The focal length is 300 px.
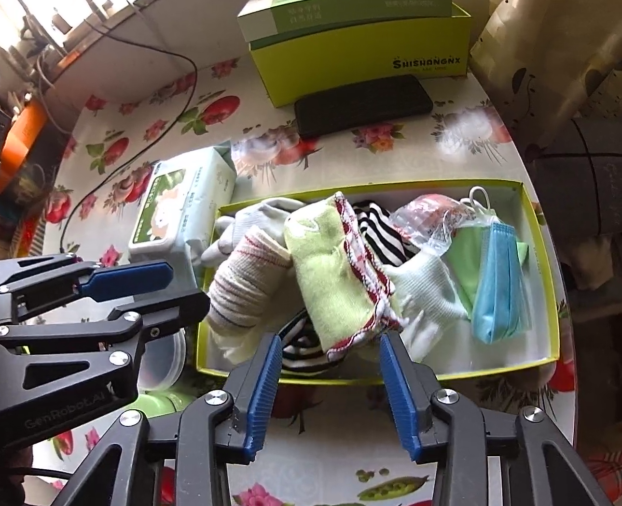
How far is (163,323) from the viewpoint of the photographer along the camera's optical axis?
0.120 metres

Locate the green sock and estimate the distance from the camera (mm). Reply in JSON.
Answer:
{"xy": [335, 281], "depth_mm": 188}

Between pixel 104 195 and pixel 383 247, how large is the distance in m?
0.466

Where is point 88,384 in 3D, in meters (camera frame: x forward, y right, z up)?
(0.067, -0.071, -0.040)

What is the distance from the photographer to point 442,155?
0.899ft

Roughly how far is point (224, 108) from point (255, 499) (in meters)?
0.493

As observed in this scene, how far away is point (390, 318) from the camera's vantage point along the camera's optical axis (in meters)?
0.165

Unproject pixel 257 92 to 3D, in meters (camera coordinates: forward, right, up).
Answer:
(0.402, -0.084, 0.244)

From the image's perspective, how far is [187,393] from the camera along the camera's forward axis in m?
0.233

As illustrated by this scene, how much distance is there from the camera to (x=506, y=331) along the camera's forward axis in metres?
0.167

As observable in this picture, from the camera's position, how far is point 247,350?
0.227 meters

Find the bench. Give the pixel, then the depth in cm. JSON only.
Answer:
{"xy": [470, 147], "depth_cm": 27.0}

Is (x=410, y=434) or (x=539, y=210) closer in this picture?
(x=410, y=434)

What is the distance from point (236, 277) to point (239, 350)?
6.9 cm

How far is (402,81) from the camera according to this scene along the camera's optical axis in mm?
321

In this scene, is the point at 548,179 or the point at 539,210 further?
the point at 548,179

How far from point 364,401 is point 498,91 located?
0.412 metres

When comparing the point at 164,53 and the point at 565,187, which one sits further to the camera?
the point at 164,53

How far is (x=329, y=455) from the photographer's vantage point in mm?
195
